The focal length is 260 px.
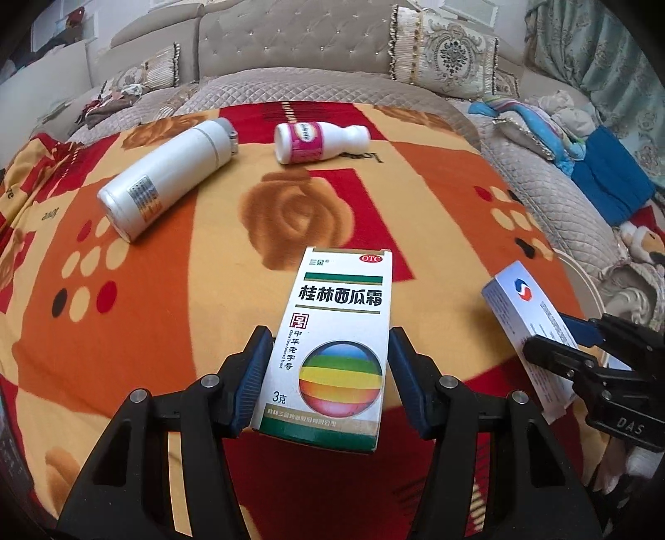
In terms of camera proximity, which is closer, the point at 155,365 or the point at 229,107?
the point at 155,365

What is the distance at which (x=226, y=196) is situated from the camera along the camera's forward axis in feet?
0.797

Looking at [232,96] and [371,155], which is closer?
[371,155]

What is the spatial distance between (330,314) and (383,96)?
1068mm

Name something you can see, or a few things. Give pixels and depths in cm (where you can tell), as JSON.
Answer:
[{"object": "quilted beige sofa", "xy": [316, 87], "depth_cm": 83.6}, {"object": "plush toy", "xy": [650, 244]}, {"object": "white flask", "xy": [166, 175], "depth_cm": 19.3}, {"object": "orange-red blanket", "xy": [187, 291], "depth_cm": 17.8}, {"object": "pink label", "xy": [316, 141], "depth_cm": 25.5}]

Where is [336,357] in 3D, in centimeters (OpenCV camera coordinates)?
(0.3, 3.4, 9.7)

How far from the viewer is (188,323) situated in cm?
16.3

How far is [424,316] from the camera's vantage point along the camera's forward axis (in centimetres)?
18.2

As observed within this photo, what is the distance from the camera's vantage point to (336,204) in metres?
0.245

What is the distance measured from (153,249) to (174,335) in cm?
9.4

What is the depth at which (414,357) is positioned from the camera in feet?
0.298

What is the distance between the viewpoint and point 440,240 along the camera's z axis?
229mm

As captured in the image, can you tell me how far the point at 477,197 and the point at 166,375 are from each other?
376mm

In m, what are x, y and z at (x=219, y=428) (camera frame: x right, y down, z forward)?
(-0.033, 0.048, 0.062)

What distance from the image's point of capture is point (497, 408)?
63 mm

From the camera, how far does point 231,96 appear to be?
78.1cm

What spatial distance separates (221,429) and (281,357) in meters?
0.041

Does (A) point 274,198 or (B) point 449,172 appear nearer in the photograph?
(A) point 274,198
